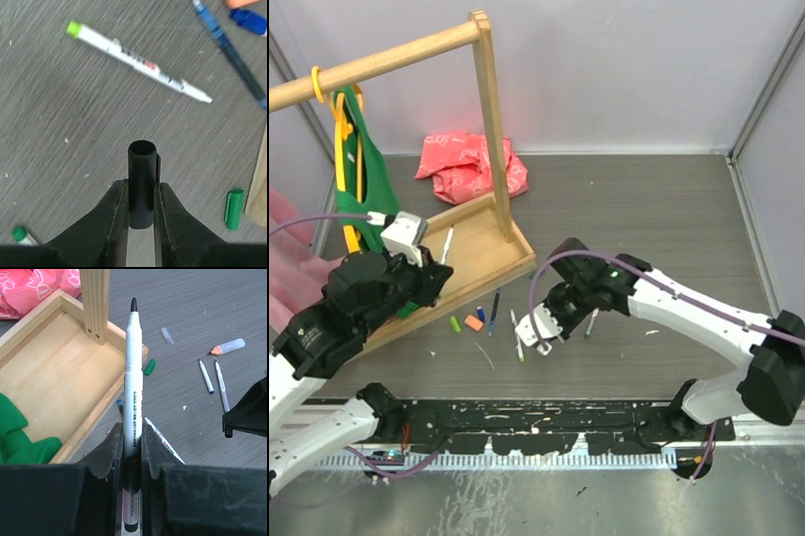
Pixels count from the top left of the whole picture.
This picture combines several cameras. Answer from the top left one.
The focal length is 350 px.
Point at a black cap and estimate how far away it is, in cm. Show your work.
Location: (140, 161)
Edge pixels: (129, 185), (155, 185)
Size in pixels = 155 - 129 = 26 px
Physical size ≈ 1.0 cm
Distance = focal length * physical size / size in pixels = 350 * 1.0 / 26 = 13.5 cm
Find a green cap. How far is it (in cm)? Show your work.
Location: (232, 208)
Edge pixels: (231, 229), (236, 188)
Size in pixels = sqrt((236 - 231)^2 + (229 - 188)^2) = 41 px
Physical size ≈ 4.2 cm
Distance = focal length * physical size / size in pixels = 350 * 4.2 / 41 = 35.9 cm
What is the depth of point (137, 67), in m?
0.257
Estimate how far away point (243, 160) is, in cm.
33.1
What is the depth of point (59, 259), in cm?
4.1
